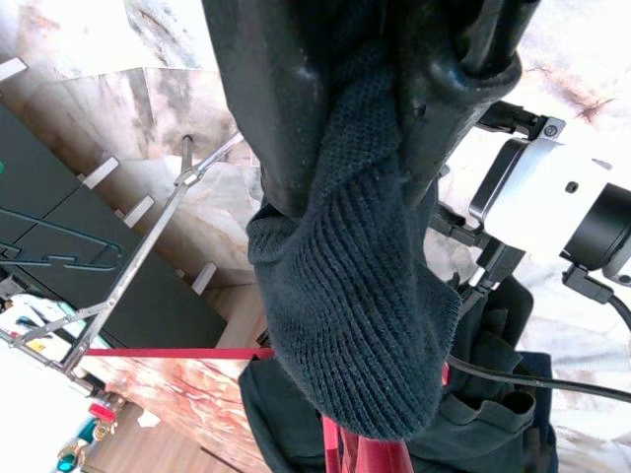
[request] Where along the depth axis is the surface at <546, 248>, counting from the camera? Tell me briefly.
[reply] Estimated at 7.5 in.
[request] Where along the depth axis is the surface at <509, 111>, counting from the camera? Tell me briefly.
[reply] Estimated at 8.6 in.
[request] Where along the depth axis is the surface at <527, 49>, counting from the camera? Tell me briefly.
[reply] Estimated at 30.9 in.
